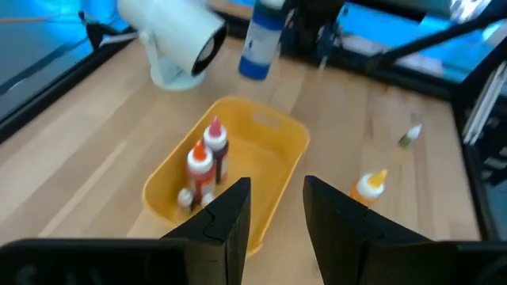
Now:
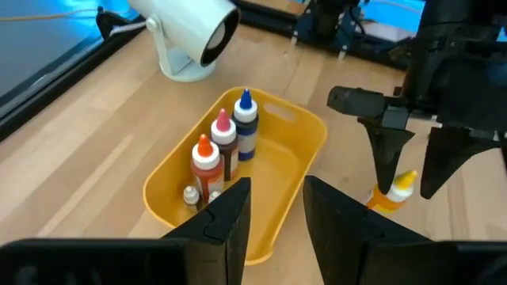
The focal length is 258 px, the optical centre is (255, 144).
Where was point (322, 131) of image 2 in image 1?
[305, 137]
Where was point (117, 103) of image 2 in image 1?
[110, 111]
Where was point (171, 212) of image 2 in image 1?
[167, 213]
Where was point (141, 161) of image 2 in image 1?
[136, 166]
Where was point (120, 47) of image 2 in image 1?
[111, 56]
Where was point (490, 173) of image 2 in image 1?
[452, 173]
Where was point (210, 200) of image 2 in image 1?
[206, 202]
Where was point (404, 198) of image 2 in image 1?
[377, 196]
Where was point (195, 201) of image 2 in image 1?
[188, 203]
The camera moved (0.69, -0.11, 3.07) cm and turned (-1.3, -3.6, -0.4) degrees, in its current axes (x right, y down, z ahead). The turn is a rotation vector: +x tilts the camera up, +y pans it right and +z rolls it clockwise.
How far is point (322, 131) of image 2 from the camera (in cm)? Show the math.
Match in image 1: (305, 137)
Lens distortion: small
With the camera's turn undone = (305, 137) rotated by (1.3, 3.6, 0.4) degrees = (322, 131)
Disparity in x = 322 - 322 = 0 px, too small to triangulate
Depth by eye ≈ 32.0 cm
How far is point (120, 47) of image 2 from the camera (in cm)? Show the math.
Match in image 1: (111, 56)
Lens distortion: small
With the camera's turn undone = (111, 56) rotated by (1.3, 3.6, 0.4) degrees = (131, 51)
Disparity in x = 131 - 120 = 11 px
Pixels from centre = 131 - 255 = -124 px
Depth = (focal length * move right - pixels from centre * move ahead) / disparity = (258 * 0.69 - (-124) * 3.07) / 11 = (178.02 - (-380.68)) / 11 = 558.7 / 11 = 50.8 cm
